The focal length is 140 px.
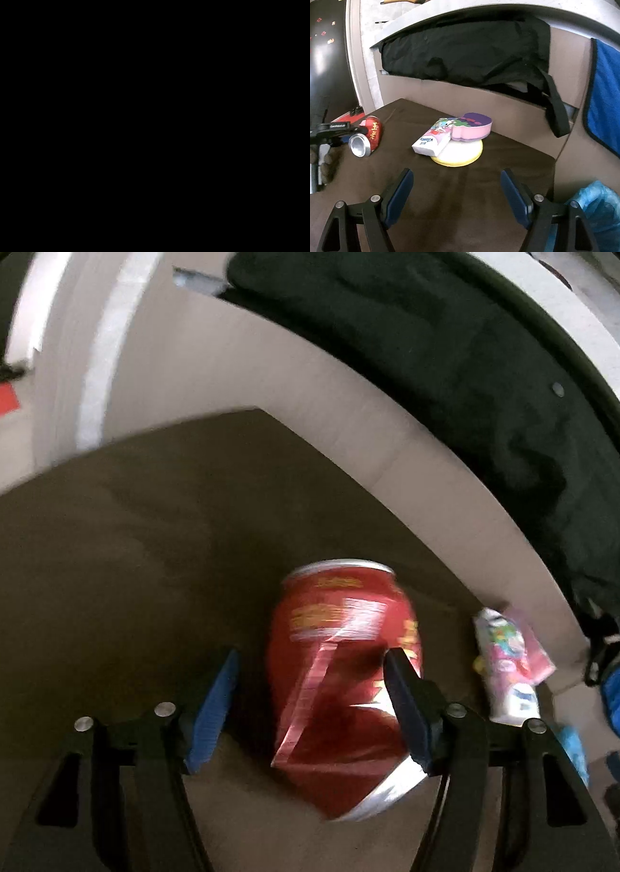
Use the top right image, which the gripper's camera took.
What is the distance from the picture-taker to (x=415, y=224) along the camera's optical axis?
147 mm

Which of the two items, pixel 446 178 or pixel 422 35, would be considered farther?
pixel 422 35

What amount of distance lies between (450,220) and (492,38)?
314 mm

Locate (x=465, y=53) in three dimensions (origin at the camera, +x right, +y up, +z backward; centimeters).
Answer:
(0.2, 15.8, -26.9)

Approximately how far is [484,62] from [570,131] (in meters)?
0.218

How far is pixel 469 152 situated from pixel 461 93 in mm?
165

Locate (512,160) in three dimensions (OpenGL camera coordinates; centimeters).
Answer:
(9.3, -6.6, -25.2)

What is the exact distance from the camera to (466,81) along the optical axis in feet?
1.030

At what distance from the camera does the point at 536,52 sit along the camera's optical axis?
0.596 ft

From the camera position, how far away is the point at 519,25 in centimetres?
17.9

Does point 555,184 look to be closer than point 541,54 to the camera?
No

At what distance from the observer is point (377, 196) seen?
6.4 centimetres

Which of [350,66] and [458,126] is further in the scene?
[350,66]

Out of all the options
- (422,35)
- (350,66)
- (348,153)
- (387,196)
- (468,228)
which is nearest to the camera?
(387,196)

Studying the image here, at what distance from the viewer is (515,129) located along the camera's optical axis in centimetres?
29.0

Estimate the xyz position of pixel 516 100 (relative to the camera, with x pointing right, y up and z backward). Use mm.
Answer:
(104, 52, -263)

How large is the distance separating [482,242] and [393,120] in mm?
399

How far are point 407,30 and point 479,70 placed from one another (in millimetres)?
312

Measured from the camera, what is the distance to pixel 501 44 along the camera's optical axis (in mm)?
217

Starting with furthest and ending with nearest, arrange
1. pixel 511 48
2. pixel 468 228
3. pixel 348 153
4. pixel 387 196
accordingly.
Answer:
1. pixel 348 153
2. pixel 511 48
3. pixel 468 228
4. pixel 387 196

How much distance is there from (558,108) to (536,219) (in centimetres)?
18.7

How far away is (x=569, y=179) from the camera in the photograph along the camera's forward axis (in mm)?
232

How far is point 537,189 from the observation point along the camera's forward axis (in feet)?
0.631
